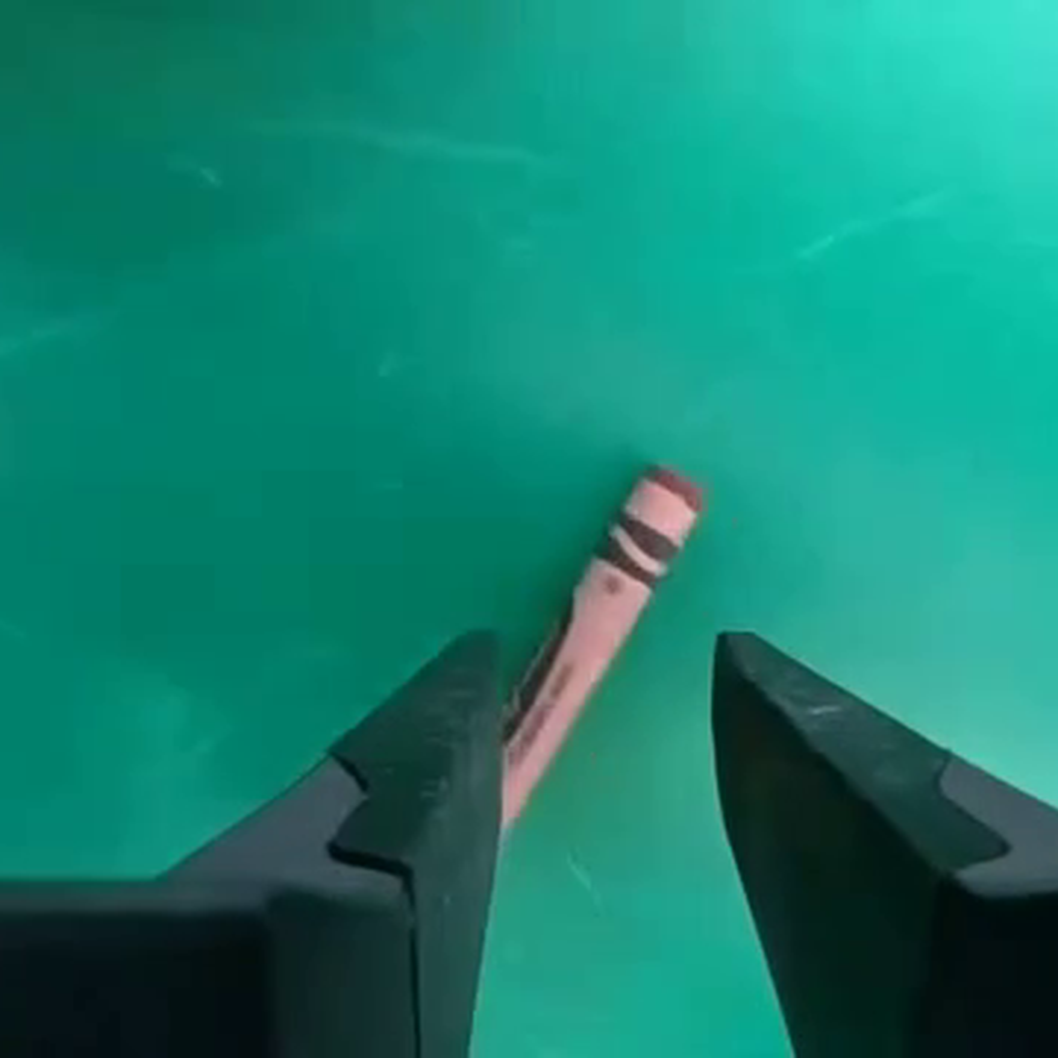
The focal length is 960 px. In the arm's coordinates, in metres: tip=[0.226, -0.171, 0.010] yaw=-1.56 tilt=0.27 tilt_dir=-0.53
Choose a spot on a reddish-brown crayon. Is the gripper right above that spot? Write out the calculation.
Reddish-brown crayon: pixel (603, 592)
Where the gripper would land: (605, 651)
Gap right in the picture ≈ 0.000 m
Gap up in the picture ≈ 0.007 m
Picture right, in the arm's axes = (cos(yaw), sin(yaw)) = (cos(-1.56), sin(-1.56)) = (0.011, -1.000)
Picture up, in the arm's axes = (-sin(yaw), cos(yaw)) = (1.000, 0.011)
Move = gap right × picture right + gap up × picture up = 0.000 × (0.011, -1.000) + 0.007 × (1.000, 0.011) = (0.007, 0.000) m
Goal = tip + move = (0.226, -0.171) + (0.007, 0.000) = (0.233, -0.171) m
Distance to move = √(0.007² + 0.000²) = 0.007 m
Lined up (within 0.02 m)? 0.007 < 0.02, so yes
